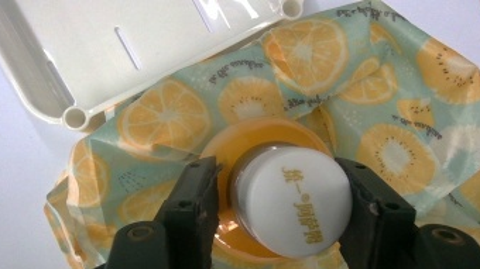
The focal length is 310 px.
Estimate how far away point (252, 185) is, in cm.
8.7
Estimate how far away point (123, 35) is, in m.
0.232
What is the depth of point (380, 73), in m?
0.214
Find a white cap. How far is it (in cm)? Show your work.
Position in the image: (292, 195)
Edges: (255, 238), (333, 160)
Size in pixels = sqrt((333 - 255)**2 + (238 - 160)**2) = 110 px
Physical size ~ 3.2 cm
Depth = focal length * physical size / size in pixels = 310 * 3.2 / 110 = 9.0 cm
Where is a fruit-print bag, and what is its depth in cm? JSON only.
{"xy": [345, 72], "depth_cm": 19.0}
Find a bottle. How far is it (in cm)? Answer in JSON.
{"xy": [283, 179], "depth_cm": 8.7}
